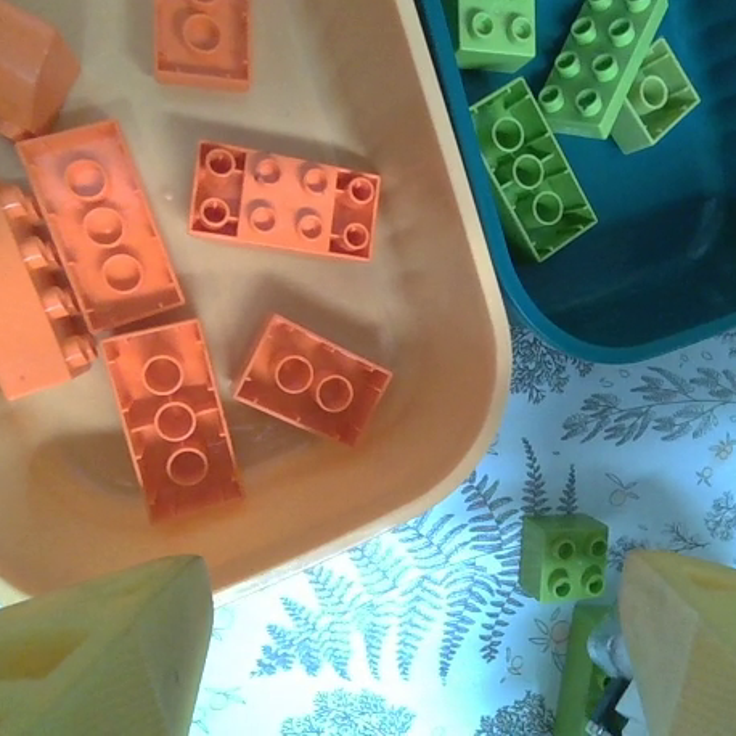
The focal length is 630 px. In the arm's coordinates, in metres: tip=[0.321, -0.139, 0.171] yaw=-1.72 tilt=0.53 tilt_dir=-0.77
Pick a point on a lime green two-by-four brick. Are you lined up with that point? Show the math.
Lime green two-by-four brick: at (543, 204)
Where the gripper would land: (284, 434)
Offset right in the image ≈ 0.102 m
Offset up in the image ≈ 0.087 m
Image right, in the arm's axes = (cos(yaw), sin(yaw)) = (cos(-1.72), sin(-1.72)) = (-0.149, -0.989)
Image up, in the arm's axes = (-sin(yaw), cos(yaw)) = (0.989, -0.149)
Move = offset right × image right + offset up × image up = 0.102 × (-0.149, -0.989) + 0.087 × (0.989, -0.149) = (0.071, -0.114) m
Goal = tip + move = (0.321, -0.139) + (0.071, -0.114) = (0.392, -0.253) m
Length of the move = √(0.071² + (-0.114)²) = 0.134 m
Lined up (within 0.02 m)? 0.134 ≥ 0.02, so no
